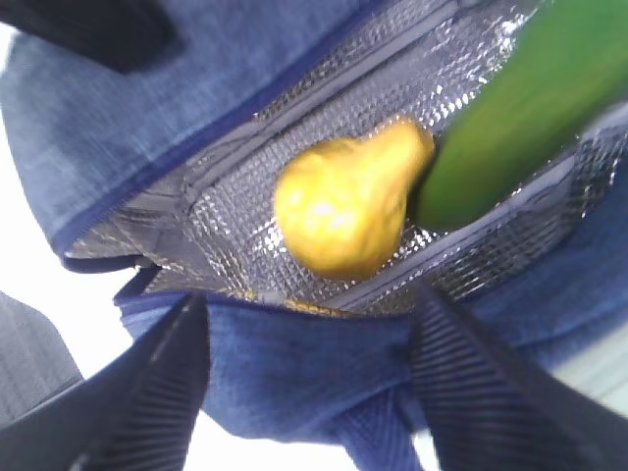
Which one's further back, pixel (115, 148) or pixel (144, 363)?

Pixel (115, 148)

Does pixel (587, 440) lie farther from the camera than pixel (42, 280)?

No

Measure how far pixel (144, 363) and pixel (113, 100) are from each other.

0.100 metres

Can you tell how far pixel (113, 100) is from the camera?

0.152 metres

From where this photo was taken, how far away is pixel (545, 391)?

0.077 metres

